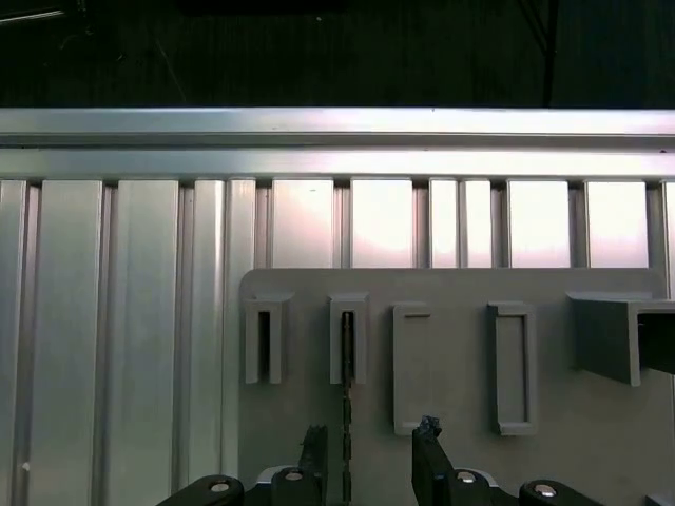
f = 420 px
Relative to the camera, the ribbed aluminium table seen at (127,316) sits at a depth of 20.7 cm.
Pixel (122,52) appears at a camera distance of 102.0 cm.
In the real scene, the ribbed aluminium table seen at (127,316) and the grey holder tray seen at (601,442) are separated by 23.9 cm, point to point.
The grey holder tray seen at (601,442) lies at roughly 19.9 cm from the camera.
